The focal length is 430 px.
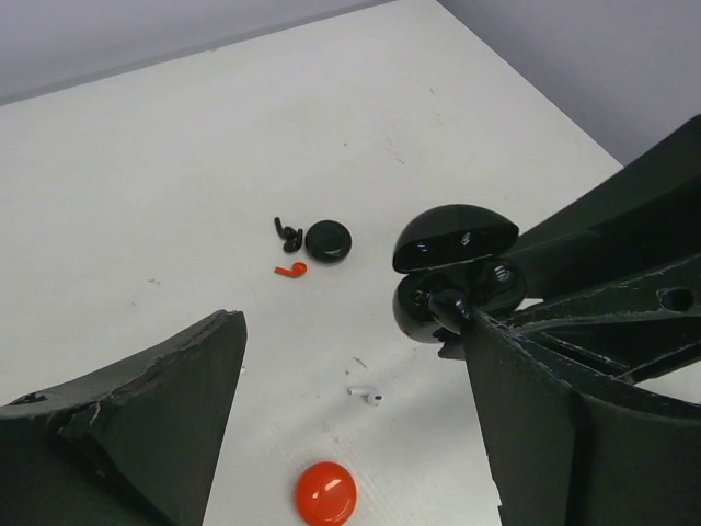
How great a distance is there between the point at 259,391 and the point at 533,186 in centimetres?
42.4

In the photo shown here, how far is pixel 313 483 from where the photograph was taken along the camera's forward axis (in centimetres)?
33.6

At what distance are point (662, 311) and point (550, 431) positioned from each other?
0.091 metres

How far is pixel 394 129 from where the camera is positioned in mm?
569

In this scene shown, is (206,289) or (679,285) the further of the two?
(206,289)

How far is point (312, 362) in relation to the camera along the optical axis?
1.319 ft

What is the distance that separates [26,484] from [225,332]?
0.074 m

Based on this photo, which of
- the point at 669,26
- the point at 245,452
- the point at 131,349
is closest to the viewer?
the point at 245,452

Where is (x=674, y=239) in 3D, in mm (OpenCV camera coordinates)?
(124, -11, 163)

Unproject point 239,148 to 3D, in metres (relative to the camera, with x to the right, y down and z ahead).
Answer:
(-0.134, -0.142, 0.513)

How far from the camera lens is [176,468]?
0.097m

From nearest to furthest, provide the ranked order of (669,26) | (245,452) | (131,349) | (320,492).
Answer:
(320,492) → (245,452) → (131,349) → (669,26)

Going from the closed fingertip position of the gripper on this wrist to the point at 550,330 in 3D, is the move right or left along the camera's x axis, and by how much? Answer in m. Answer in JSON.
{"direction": "right", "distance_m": 0.075}

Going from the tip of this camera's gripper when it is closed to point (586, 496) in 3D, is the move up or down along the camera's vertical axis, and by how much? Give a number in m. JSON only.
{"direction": "down", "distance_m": 0.020}

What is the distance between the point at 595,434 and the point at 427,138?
545 mm

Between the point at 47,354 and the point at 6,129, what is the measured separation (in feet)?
0.922

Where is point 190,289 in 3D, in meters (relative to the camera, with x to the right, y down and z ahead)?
(-0.157, 0.022, 0.418)

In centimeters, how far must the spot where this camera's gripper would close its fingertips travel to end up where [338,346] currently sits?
27.0

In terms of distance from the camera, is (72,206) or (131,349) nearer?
(131,349)

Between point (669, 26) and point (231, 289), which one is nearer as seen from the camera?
point (231, 289)

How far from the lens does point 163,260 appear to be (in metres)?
0.428

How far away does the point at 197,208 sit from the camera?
46.4 cm

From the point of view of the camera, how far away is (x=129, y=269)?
41.8 centimetres

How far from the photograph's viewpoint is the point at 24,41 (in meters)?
0.479

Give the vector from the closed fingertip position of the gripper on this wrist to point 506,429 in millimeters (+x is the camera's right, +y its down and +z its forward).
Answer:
(38, 22, -44)

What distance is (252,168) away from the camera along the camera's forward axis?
1.647ft

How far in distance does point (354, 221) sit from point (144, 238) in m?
0.222
